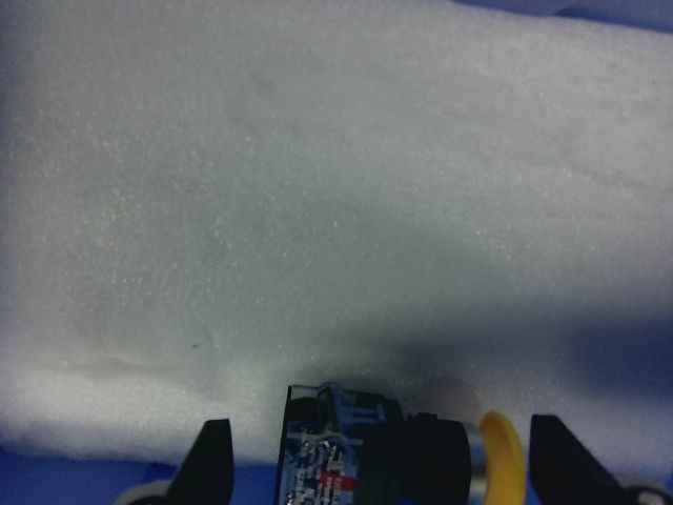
Could you figure out which of pixel 641,401 and pixel 314,427 is farther away? -> Pixel 641,401
Please compare pixel 387,53 and pixel 552,406 and say which is nearer to the camera. -> Pixel 387,53
Camera distance of pixel 323,122? I need it in inches. -> 6.2 inches
